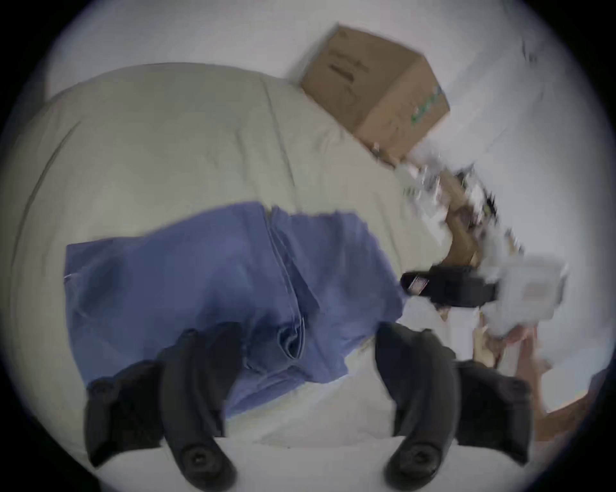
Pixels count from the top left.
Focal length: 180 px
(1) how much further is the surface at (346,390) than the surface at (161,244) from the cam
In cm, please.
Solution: 3.9
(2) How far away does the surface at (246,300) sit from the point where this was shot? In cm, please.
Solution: 15.9
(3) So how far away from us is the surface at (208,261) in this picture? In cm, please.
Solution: 15.6
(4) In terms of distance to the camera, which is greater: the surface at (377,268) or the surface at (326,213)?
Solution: surface at (326,213)
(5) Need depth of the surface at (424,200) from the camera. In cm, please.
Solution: 62.7
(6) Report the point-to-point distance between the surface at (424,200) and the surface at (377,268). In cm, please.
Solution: 57.2
